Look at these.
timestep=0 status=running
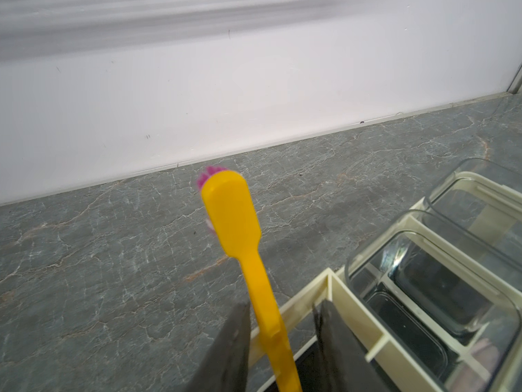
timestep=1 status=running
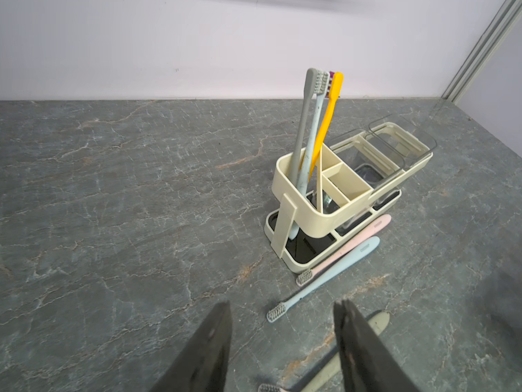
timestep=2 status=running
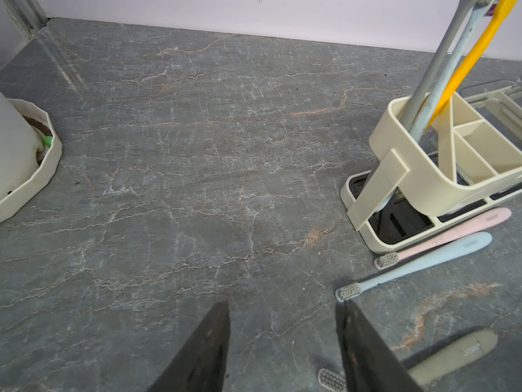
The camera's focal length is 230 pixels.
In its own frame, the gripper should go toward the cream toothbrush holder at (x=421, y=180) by 0.095 m right and 0.020 m up.
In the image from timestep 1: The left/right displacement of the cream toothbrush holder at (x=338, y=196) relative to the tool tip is 0.058 m right.
